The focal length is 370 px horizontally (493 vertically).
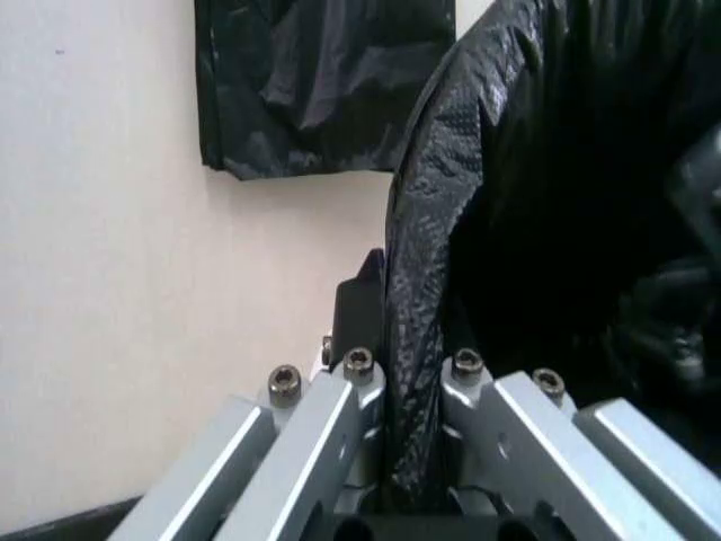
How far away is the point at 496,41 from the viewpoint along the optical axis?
11.3cm

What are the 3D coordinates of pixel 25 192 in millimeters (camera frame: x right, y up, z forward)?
(-368, 69, 406)

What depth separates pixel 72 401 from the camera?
1.536 ft

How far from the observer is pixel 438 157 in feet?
0.34

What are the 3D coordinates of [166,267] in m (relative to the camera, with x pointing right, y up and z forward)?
(-0.245, 0.007, 0.471)

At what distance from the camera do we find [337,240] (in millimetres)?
541

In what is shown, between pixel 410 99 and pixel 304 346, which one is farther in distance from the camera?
pixel 304 346

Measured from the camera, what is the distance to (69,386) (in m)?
0.46

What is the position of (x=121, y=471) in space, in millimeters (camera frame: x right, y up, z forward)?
(-327, -205, 508)

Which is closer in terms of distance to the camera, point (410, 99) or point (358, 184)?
point (410, 99)

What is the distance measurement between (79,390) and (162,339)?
0.11m

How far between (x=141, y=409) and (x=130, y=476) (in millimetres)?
79

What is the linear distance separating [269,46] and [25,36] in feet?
0.81

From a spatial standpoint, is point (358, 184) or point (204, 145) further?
point (358, 184)

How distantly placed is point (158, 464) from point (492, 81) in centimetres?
58.0

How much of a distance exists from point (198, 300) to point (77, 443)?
21.0 centimetres

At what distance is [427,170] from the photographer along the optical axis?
103mm

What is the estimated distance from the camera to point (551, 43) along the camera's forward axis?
0.12 m

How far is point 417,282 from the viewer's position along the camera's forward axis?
0.326 ft

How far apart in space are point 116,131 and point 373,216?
0.34 m

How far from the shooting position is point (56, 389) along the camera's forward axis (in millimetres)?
459
